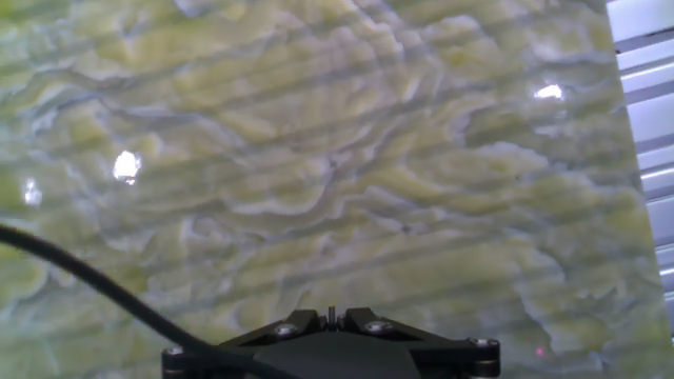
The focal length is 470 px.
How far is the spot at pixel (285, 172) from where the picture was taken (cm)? around 39.5 centimetres
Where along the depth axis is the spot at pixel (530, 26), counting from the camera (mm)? around 367 millimetres
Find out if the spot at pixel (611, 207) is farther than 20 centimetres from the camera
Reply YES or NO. YES
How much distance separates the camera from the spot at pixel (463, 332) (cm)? around 39.9 centimetres
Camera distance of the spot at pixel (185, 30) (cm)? around 38.8 centimetres
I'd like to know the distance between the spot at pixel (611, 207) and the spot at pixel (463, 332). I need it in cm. around 15.4 centimetres
